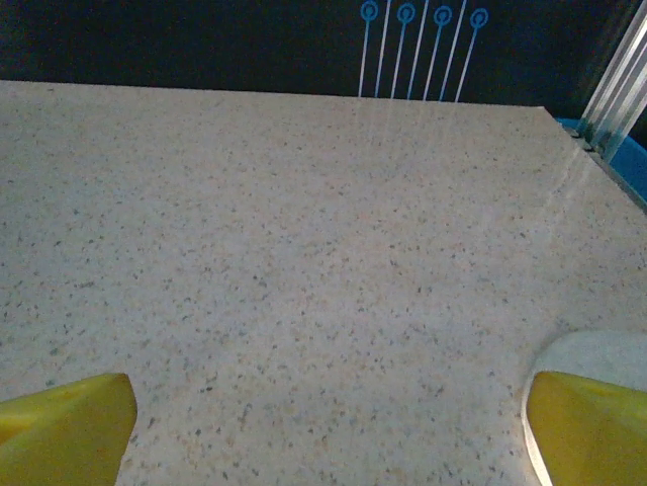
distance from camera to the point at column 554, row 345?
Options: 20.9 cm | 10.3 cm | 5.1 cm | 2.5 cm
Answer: 20.9 cm
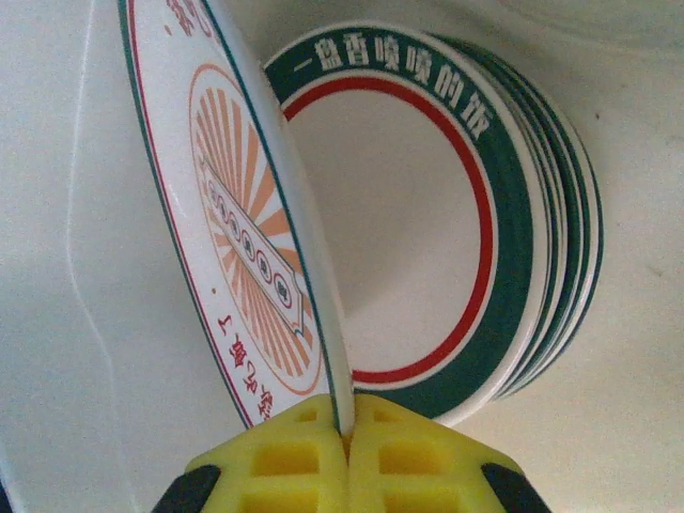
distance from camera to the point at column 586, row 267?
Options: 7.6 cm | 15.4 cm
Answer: 15.4 cm
